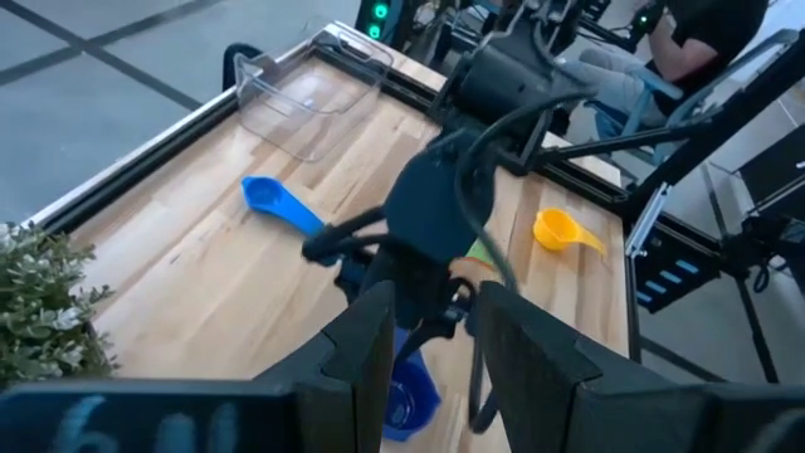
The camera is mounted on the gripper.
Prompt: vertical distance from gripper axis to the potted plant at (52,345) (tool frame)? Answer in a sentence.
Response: According to the wrist camera, the potted plant at (52,345) sits relative to the claw's center line at 3.5 inches down.

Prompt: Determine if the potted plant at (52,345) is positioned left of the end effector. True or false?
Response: True

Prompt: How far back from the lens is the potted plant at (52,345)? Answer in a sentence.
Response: The depth of the potted plant at (52,345) is 9.3 inches.

